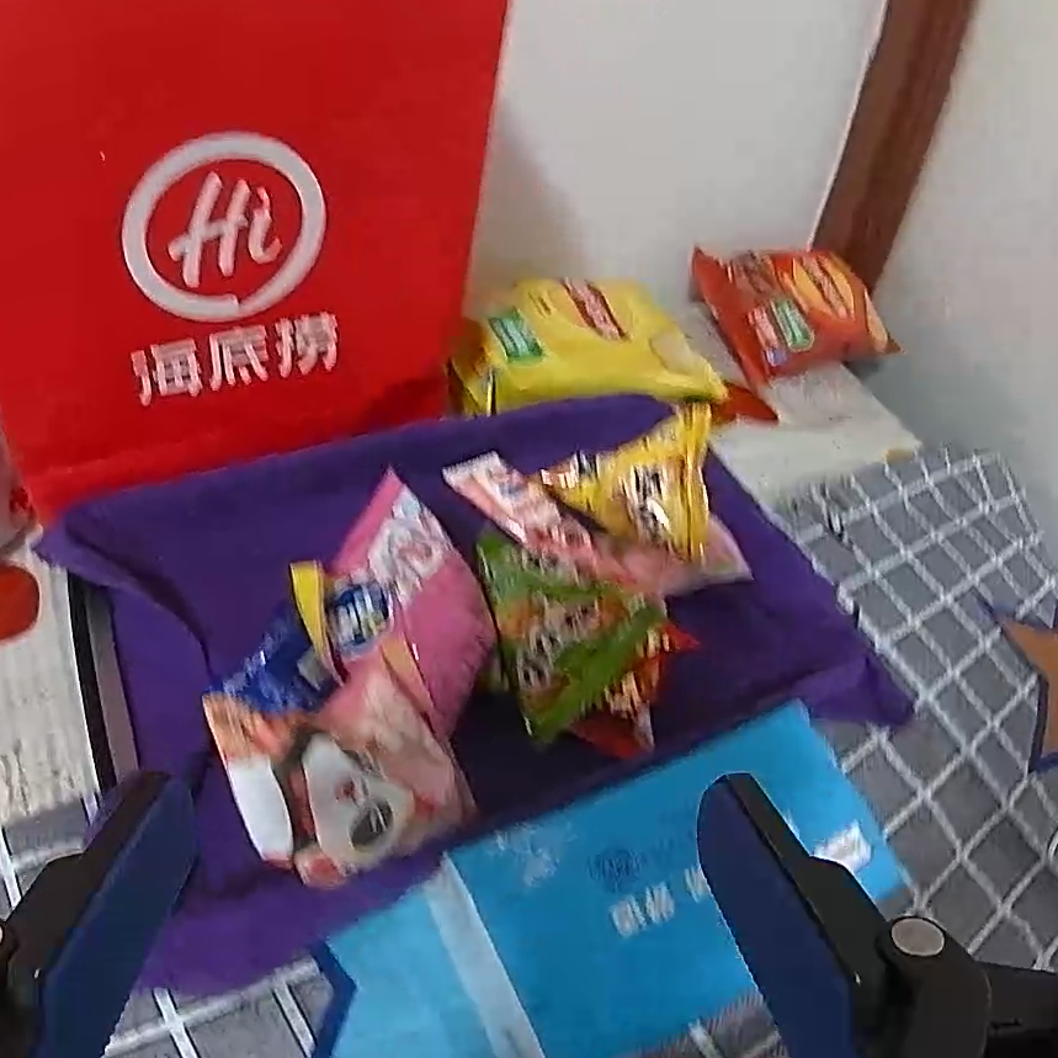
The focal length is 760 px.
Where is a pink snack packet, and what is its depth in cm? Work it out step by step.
Location: (490, 484)
Edges: (450, 487), (749, 576)
Apparent size = sqrt((749 - 450)^2 + (576 - 487)^2) = 312 px
True size: about 15.9 cm
Depth = focal length * true size / apparent size = 760 * 15.9 / 312 = 38.7 cm
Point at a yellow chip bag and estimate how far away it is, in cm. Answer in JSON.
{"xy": [552, 339], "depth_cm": 43.6}
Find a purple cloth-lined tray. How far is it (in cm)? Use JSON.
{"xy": [196, 556], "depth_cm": 35.4}
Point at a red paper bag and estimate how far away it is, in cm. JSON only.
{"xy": [202, 166], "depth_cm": 24.9}
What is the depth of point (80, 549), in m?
0.310
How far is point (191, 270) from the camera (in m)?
0.282
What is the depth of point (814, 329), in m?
0.530
